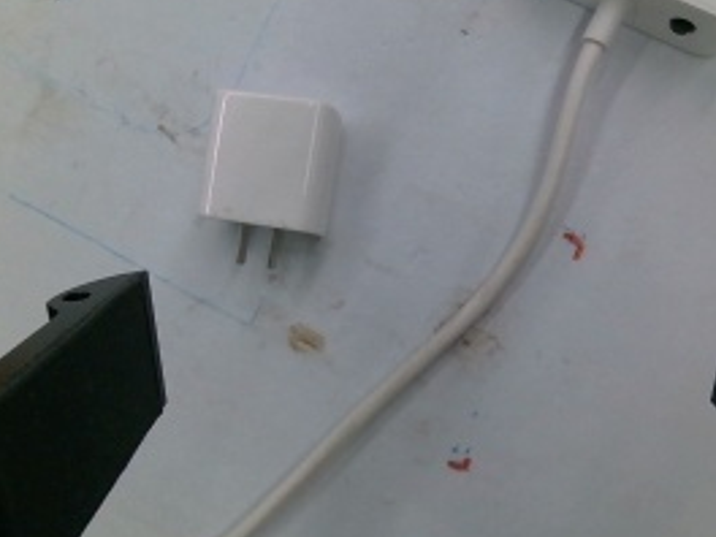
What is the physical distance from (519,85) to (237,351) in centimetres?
15.5

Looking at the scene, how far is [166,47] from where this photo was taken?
25.4 cm

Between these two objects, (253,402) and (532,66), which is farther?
(253,402)

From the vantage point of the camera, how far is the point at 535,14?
225 millimetres

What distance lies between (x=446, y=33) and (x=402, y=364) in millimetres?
131

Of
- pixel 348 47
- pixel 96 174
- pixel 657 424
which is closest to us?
pixel 657 424

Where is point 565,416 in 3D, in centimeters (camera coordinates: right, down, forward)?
(8.0, 5.7, 22.2)

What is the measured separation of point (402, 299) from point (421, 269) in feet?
0.05

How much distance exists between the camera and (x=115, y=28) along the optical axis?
25.9cm

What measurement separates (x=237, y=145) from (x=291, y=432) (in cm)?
11.7

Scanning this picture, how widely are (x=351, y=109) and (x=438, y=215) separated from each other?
55mm

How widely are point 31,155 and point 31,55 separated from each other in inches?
1.73

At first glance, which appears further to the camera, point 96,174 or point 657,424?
point 96,174

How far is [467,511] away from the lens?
0.750 feet

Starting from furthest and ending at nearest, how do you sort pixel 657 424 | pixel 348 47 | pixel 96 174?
pixel 96 174 → pixel 348 47 → pixel 657 424

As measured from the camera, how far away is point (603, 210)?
0.22 meters

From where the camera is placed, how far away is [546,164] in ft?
0.73

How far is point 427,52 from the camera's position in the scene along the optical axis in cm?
23.3

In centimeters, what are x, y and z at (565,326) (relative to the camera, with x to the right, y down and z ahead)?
(8.0, 2.2, 22.2)

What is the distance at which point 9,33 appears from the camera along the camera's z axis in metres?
0.27

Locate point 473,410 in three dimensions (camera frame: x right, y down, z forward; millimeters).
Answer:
(46, 56, 228)

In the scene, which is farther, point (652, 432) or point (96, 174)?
point (96, 174)

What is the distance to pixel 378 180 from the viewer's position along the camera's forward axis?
0.775ft
